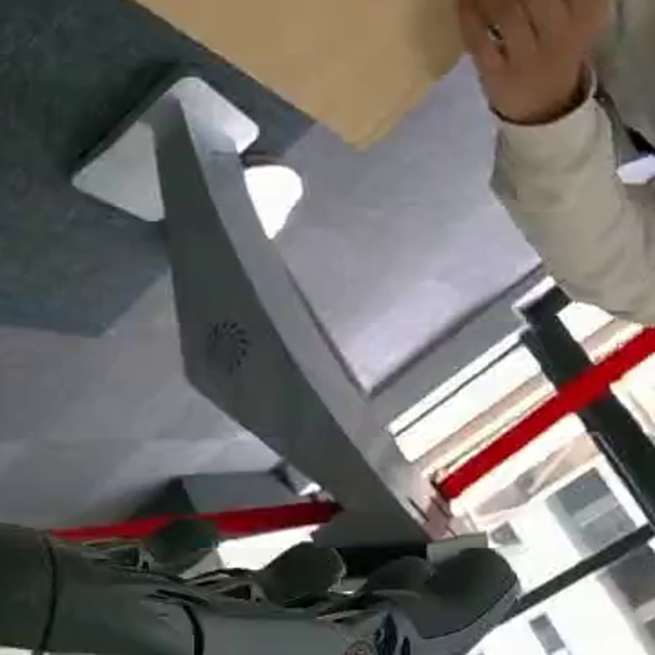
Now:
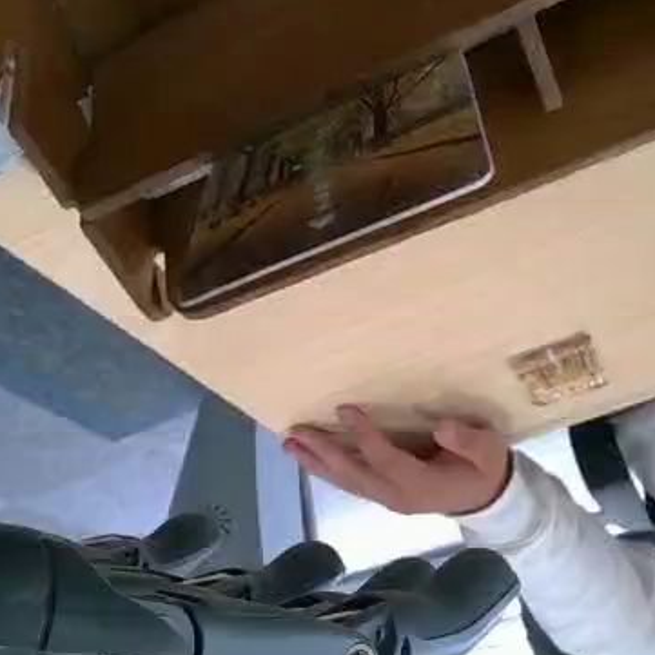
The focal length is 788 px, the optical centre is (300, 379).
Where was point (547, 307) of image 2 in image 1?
out of view
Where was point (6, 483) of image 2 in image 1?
[19, 421]
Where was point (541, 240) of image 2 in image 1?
out of view
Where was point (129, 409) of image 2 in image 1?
[101, 295]
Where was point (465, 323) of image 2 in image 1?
out of view
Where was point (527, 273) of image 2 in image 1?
out of view
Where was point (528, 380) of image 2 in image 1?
out of view
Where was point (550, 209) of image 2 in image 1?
out of view
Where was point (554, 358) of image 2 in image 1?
out of view
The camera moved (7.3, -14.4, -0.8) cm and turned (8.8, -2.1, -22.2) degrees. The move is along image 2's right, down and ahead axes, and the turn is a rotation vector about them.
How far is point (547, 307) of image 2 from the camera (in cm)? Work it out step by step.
In image 1: out of view, so can't triangulate
Depth by eye ≈ 47.0 cm
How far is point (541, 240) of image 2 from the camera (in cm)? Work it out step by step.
In image 1: out of view, so can't triangulate
Depth by eye ≈ 40.8 cm
